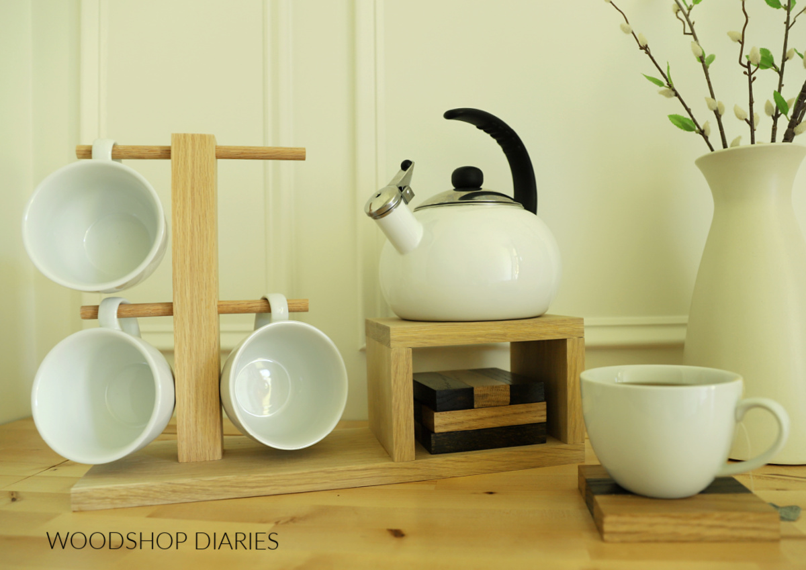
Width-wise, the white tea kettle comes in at 7.4 in.
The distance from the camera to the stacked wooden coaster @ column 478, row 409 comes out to 23.8 in.
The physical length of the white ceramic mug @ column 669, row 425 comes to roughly 5.6 in.
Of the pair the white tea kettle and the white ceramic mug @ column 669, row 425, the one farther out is the white tea kettle.
